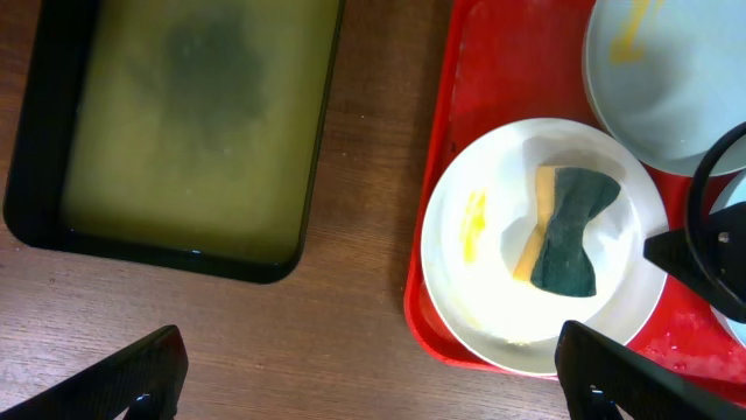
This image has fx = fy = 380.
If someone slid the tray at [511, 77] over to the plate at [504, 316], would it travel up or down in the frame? down
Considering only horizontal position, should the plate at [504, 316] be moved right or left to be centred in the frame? left
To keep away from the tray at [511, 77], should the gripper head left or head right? left
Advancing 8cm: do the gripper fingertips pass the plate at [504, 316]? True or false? false
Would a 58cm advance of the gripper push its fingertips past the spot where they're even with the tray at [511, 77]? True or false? true
